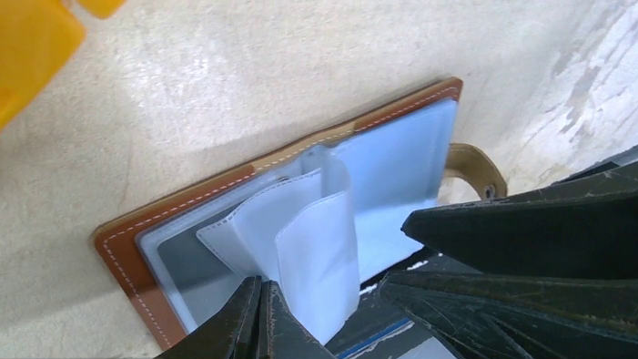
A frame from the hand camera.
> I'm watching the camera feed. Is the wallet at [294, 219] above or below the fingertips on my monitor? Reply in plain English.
The wallet at [294, 219] appears above the fingertips in the frame.
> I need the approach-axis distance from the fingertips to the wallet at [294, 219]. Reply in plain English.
The fingertips would come level with the wallet at [294, 219] after a forward move of 2 centimeters.
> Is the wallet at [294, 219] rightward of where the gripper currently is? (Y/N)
Y
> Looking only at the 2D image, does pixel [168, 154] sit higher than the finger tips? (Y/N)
Y.
